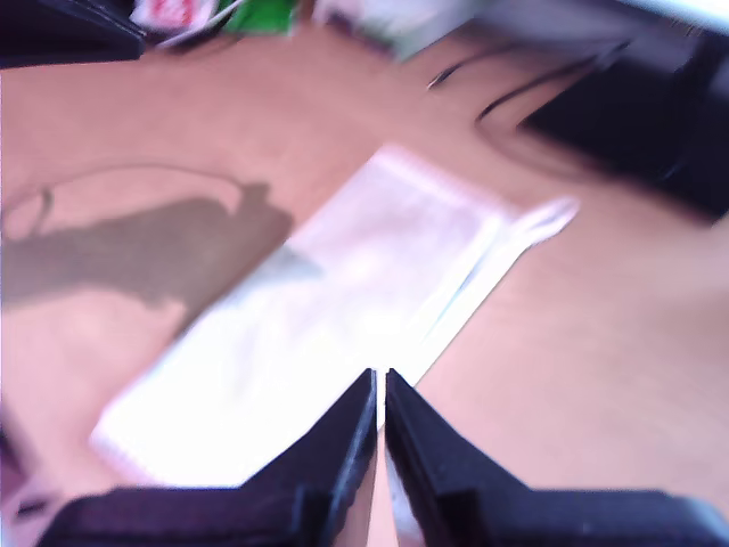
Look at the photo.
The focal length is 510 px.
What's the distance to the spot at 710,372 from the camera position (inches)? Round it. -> 12 inches
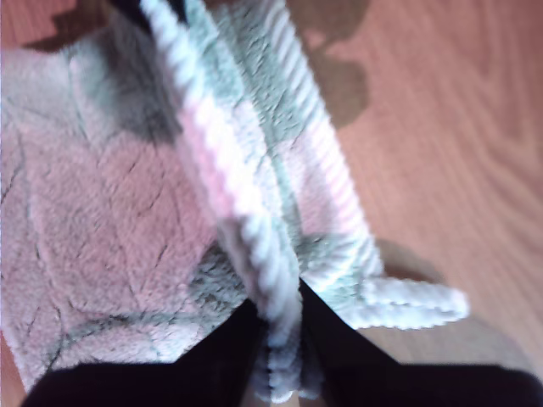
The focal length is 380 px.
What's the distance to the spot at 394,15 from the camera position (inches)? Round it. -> 7 inches
